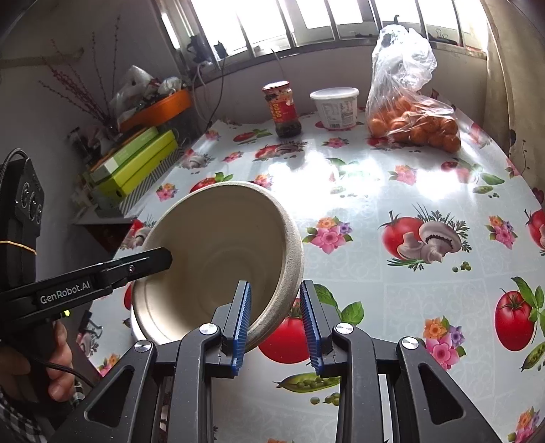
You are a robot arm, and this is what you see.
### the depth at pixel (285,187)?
353 mm

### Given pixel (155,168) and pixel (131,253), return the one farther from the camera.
Pixel (155,168)

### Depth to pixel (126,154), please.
534 mm

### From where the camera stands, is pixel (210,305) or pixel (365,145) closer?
Pixel (210,305)

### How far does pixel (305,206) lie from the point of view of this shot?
305 mm

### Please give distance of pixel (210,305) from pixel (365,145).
389 mm

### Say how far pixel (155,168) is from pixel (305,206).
525 mm

